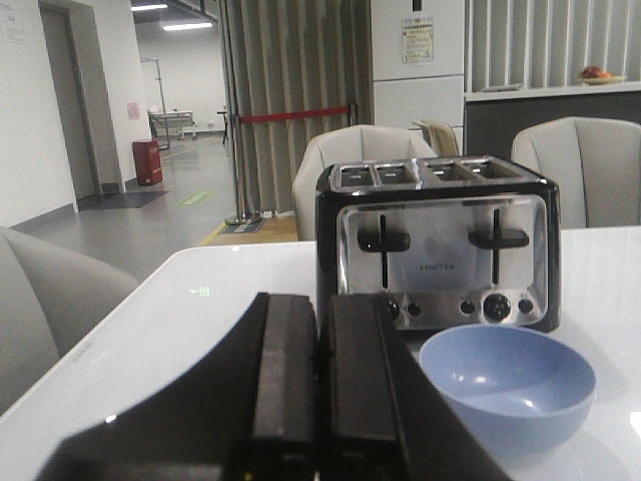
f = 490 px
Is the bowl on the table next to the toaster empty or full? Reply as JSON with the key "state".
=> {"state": "empty"}
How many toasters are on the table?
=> There is one toaster on the table.
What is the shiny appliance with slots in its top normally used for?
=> Toasting slices of bread.
depth from camera for the point at (x=463, y=434)
A rough figure will do.
=> Roughly 7 cm.
